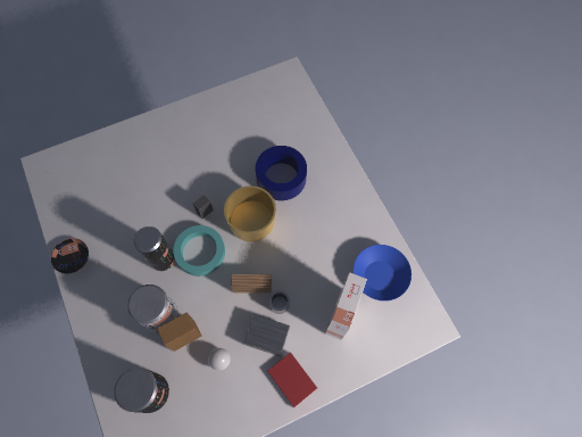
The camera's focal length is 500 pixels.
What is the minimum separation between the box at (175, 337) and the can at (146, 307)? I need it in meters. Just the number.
0.007
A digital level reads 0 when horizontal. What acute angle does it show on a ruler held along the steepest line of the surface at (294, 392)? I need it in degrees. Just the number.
0
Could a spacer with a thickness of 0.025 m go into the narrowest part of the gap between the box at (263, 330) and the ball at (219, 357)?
yep
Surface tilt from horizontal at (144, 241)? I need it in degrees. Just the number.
0
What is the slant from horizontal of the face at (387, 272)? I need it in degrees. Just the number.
1
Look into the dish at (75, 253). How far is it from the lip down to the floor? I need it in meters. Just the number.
0.012
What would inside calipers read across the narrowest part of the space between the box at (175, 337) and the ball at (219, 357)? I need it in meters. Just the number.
0.040
